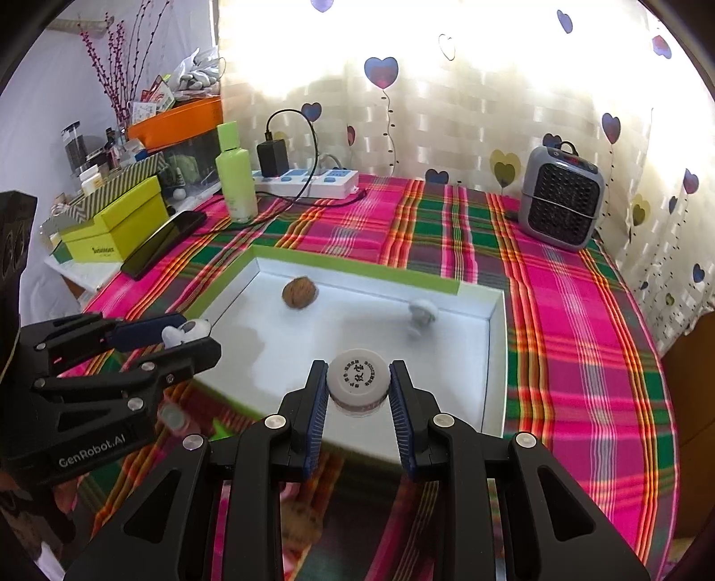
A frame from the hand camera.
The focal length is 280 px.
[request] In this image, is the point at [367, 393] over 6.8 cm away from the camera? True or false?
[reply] True.
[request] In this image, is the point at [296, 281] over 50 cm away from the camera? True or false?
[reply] False.
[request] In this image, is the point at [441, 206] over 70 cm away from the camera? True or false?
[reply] False.
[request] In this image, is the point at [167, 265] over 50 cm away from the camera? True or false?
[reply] False.
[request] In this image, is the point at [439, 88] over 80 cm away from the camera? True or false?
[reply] False.
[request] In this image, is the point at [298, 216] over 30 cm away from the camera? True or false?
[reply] True.
